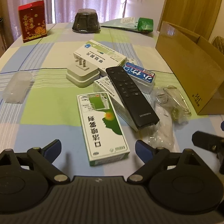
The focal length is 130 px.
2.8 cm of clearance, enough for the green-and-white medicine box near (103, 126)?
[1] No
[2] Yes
[1]
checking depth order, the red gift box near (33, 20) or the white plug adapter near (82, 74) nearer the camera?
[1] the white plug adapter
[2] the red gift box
[1]
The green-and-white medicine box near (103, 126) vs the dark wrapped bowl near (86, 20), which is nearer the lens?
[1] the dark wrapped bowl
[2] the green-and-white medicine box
[2]
